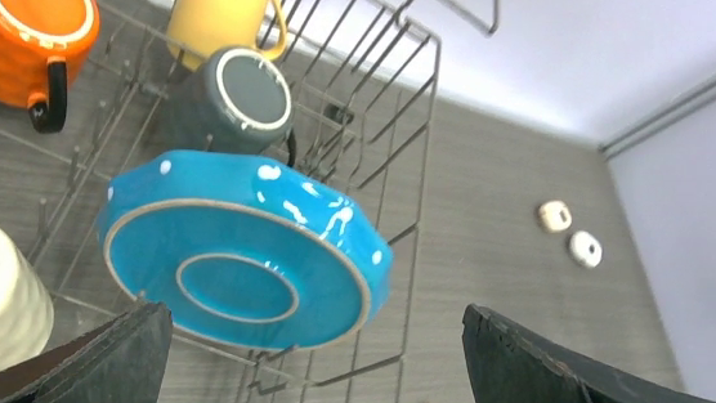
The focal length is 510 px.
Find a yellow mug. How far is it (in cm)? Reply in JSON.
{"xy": [216, 14], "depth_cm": 44.5}
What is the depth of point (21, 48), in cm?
35.2
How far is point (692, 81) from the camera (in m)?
0.82
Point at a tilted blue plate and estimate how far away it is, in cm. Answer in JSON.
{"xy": [242, 273], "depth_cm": 31.2}
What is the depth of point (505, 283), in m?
0.66
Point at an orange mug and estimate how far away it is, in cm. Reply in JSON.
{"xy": [23, 23], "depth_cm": 34.9}
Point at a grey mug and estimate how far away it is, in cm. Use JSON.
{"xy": [247, 99], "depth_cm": 39.9}
